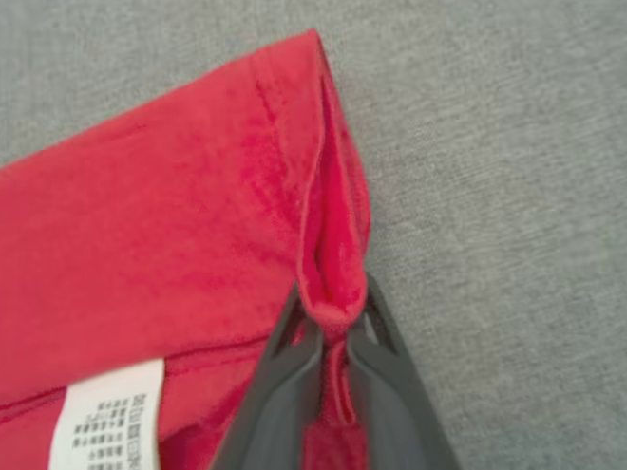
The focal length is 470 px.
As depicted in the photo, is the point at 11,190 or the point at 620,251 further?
the point at 11,190

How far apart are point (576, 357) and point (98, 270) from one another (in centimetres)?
12.0

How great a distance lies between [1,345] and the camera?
0.12 m

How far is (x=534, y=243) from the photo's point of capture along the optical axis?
0.12 m

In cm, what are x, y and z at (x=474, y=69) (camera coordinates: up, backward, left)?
(4.6, -13.1, -4.5)

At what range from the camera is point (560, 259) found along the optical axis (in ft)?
0.37

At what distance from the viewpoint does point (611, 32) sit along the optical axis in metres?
0.13

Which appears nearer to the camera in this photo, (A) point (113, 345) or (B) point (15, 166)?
(A) point (113, 345)

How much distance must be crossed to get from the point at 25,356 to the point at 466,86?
0.448ft

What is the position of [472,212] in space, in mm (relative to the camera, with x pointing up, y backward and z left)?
(6, -120, -41)

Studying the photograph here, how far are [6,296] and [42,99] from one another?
0.07m

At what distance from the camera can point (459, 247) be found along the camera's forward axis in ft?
0.39

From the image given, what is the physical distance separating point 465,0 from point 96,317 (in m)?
0.14

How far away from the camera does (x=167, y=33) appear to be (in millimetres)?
154

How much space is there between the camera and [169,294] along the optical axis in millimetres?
117

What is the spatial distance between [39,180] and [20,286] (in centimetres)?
3.1

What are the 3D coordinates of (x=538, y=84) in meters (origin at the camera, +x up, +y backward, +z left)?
(0.041, -0.127, -0.061)

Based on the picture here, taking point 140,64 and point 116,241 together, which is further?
point 140,64

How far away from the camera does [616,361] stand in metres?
0.11

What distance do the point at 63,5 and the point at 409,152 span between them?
0.14 metres

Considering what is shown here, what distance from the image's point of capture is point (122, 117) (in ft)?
0.45
